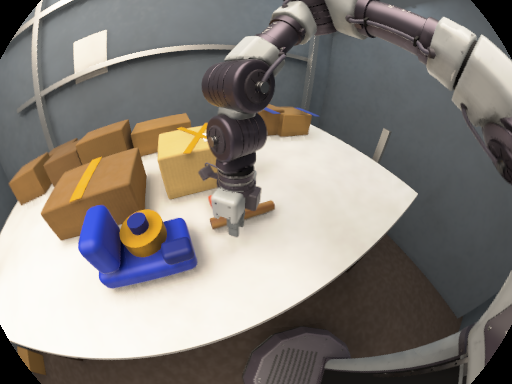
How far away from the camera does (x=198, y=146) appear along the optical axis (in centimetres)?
46.2

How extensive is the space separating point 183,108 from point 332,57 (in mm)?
1618

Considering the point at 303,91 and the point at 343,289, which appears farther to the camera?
the point at 303,91

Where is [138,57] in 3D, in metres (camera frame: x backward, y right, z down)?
(-0.711, -0.776, -0.889)

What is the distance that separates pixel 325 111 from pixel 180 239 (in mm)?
2002

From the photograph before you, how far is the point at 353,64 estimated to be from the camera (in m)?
1.188

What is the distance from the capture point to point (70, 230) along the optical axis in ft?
0.980

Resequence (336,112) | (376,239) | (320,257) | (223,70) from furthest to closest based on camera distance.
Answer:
(336,112) > (376,239) > (320,257) > (223,70)

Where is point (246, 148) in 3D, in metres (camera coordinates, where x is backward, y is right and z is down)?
(-0.237, -0.013, -0.061)

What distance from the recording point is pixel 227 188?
0.280m

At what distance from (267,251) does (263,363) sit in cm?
59.3

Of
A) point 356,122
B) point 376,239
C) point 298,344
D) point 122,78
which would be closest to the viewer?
point 376,239

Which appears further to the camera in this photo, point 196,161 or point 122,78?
point 122,78

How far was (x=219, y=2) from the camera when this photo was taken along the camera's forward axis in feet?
2.304

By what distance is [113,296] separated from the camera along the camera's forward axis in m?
0.241

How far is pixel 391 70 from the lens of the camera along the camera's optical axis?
889 mm

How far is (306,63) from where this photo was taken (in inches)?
52.52

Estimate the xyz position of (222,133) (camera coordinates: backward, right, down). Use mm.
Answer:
(-215, -44, -76)

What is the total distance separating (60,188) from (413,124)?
6.772ft

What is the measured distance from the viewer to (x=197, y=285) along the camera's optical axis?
30.9 cm

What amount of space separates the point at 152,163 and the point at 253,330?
3.386ft

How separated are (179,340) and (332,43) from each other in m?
2.355

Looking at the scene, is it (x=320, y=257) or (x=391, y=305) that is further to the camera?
(x=391, y=305)
